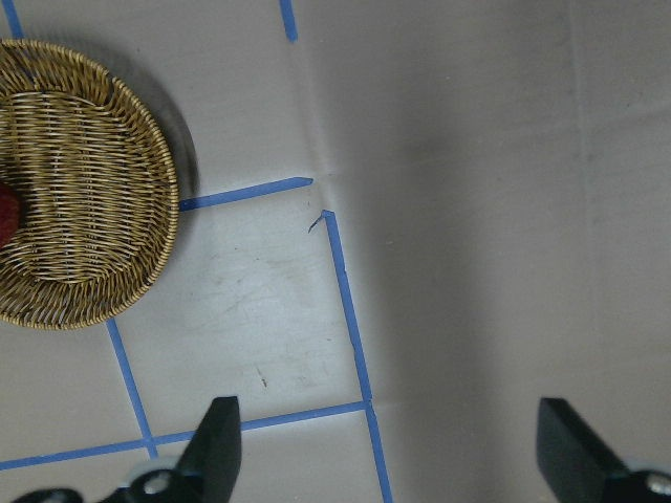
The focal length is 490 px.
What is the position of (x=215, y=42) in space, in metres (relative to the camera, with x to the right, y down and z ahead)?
(-0.107, -0.184, 0.424)

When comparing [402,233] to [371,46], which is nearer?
[371,46]

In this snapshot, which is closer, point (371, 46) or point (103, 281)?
point (371, 46)

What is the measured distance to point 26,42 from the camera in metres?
0.39

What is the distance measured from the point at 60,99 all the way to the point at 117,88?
0.07 metres

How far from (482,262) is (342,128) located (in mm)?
183

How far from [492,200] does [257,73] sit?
24.1 centimetres

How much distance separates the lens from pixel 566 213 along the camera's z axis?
1.485ft

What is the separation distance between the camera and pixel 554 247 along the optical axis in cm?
46.0

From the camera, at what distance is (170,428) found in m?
0.50

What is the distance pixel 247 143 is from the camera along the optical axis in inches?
17.38

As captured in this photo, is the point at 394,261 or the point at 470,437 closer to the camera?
the point at 394,261

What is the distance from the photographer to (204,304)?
475 millimetres

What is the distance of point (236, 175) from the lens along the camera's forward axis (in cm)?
44.8

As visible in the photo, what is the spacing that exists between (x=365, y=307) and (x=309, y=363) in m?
0.08

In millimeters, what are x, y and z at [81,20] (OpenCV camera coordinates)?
(-223, -202, 420)

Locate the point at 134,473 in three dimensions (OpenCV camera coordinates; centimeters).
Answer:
(-21.6, 23.4, 51.5)

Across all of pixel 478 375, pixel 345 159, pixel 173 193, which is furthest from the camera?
pixel 478 375

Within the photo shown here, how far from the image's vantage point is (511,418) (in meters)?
0.50

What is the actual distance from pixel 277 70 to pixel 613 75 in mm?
296

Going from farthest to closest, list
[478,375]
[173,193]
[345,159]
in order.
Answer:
1. [478,375]
2. [345,159]
3. [173,193]

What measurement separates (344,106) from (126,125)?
0.19 metres

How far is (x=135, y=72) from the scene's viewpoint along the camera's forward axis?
42.9 cm
